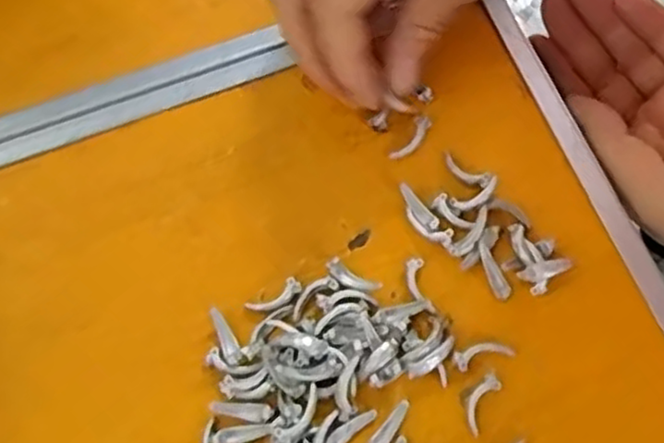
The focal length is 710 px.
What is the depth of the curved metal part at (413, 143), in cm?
26.8
